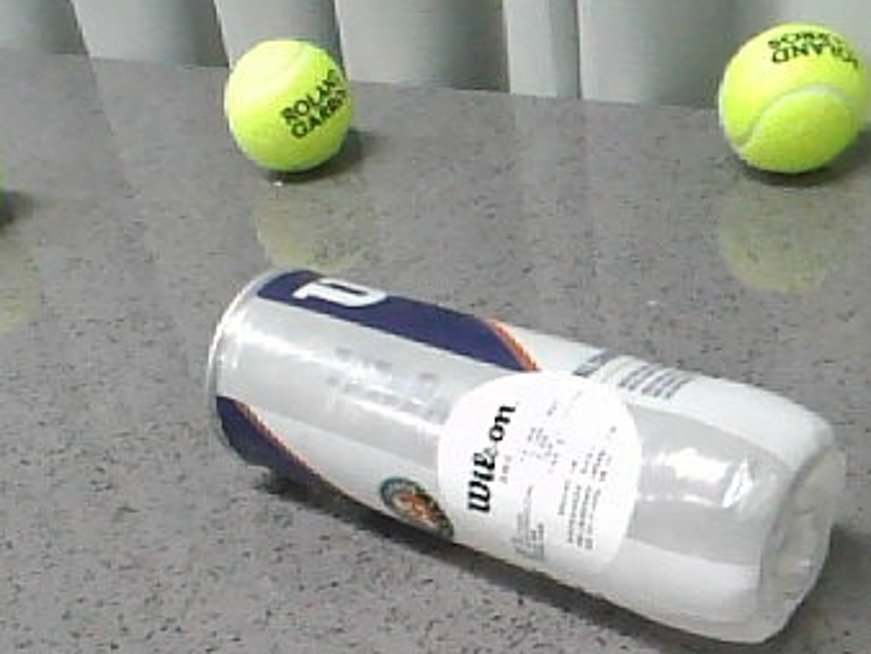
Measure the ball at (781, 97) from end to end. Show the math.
Real span ≈ 6.8 cm
Opposite edges: (717, 97), (869, 97)
Apparent span = 869 − 717 = 152 px
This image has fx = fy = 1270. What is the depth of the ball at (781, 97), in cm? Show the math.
Depth = focal length × real span ÷ apparent span = 1270 × 6.8 ÷ 152 = 56.8 cm
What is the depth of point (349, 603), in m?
0.42
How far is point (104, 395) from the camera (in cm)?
54.9
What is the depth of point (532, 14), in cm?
71.4
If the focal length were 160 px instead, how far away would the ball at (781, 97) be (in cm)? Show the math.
Depth = focal length × real span ÷ apparent span = 160 × 6.8 ÷ 152 = 7.2 cm
